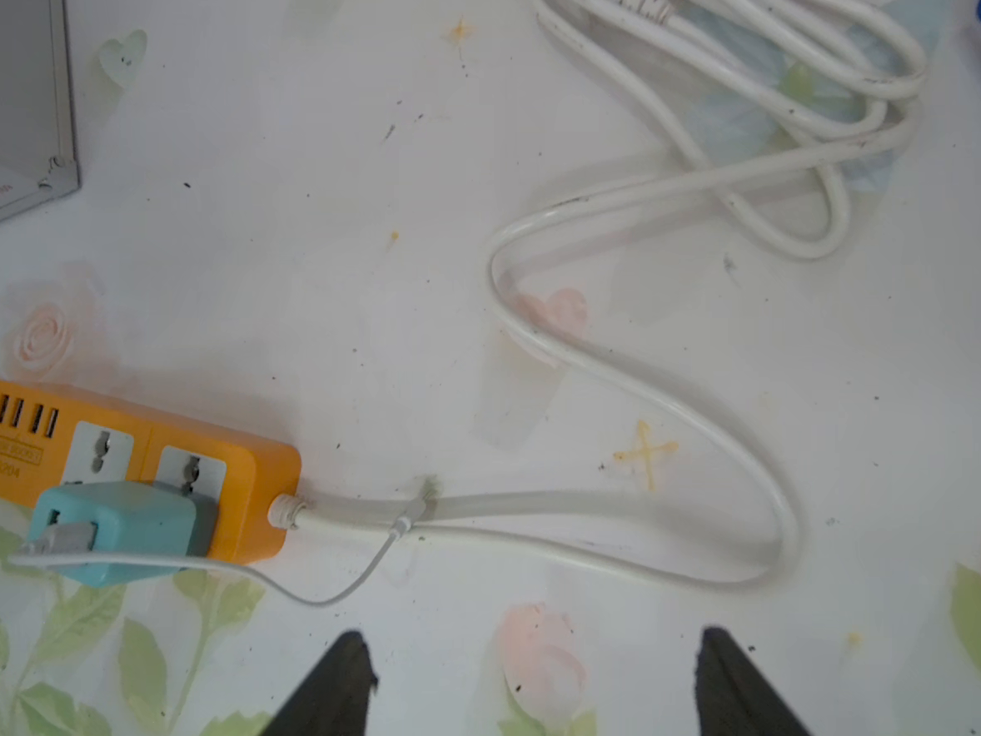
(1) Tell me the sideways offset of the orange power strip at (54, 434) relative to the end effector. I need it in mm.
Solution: 227 mm to the left
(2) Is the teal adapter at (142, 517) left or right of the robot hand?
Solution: left
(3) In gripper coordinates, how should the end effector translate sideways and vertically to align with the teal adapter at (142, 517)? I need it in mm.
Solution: 147 mm to the left and 63 mm down
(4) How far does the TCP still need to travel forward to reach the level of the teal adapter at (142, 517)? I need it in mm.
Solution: 95 mm
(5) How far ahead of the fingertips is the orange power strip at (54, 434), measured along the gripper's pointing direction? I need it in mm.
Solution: 152 mm
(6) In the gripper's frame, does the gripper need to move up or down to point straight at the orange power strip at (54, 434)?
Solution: down
